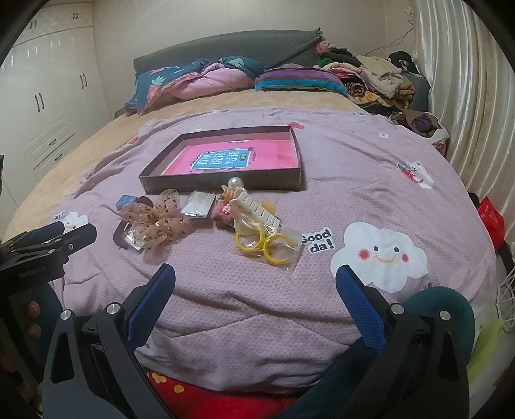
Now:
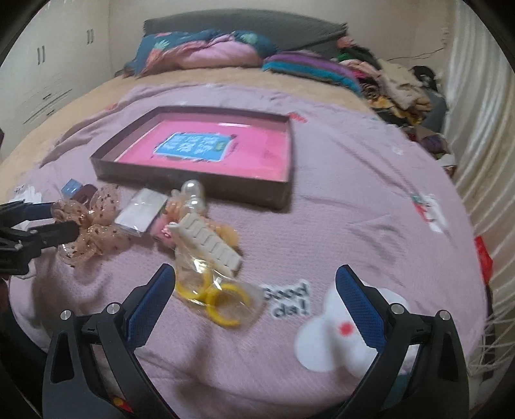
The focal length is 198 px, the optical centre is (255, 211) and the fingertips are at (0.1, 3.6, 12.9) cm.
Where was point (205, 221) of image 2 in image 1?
[251, 199]
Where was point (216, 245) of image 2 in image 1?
[263, 211]
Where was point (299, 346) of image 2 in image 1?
[334, 270]
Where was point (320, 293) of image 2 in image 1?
[339, 234]
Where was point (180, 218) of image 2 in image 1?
[236, 196]
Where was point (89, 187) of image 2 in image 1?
[143, 198]
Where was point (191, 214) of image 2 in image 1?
[244, 192]
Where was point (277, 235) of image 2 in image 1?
[301, 203]
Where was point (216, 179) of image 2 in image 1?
[249, 176]
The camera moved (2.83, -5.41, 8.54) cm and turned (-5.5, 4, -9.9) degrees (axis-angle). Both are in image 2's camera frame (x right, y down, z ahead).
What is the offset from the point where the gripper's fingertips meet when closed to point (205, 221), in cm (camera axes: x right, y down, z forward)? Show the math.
In image 1: (251, 199)
Lens distortion: small
Without the rotation = (251, 199) rotated by (5.5, -4, 9.9) degrees = (241, 178)
Parallax in y = 178 - 221 = -43 px
Pixels from centre = 178 - 211 = -33 px
Depth = (focal length * move down - pixels from centre * move ahead) / parallax = (198 * (-5.41) - (-33) * 8.54) / (-43) = (-1071.18 - (-281.82)) / (-43) = -789.36 / (-43) = 18.4 cm
Right of the camera ~ -4.8 cm
Down from the camera ~ 0.9 cm
From the fingertips = (right, down, depth) - fingertips = (-4.8, 0.9, 18.4) - (0.1, 3.6, 12.9) = (-4.9, -2.7, 5.5) cm
Between the fingers? no
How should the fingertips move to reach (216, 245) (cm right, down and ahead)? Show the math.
In image 1: (263, 211)
Lens distortion: small
Without the rotation = (263, 211) rotated by (5.5, -4, 9.9) degrees = (251, 192)
Parallax in y = 192 - 245 = -53 px
Pixels from centre = 192 - 211 = -19 px
Depth = (focal length * move down - pixels from centre * move ahead) / parallax = (198 * (-5.41) - (-19) * 8.54) / (-53) = (-1071.18 - (-162.26)) / (-53) = -908.92 / (-53) = 17.1 cm
Right of the camera = (x - centre x) * depth / focal length = (216 - 255) * 17.1 / 198 = -3.4 cm
Down from the camera = (y - centre y) * depth / focal length = (245 - 211) * 17.1 / 198 = 2.9 cm
From the fingertips = (right, down, depth) - fingertips = (-3.4, 2.9, 17.1) - (0.1, 3.6, 12.9) = (-3.5, -0.7, 4.2) cm
Between the fingers? no
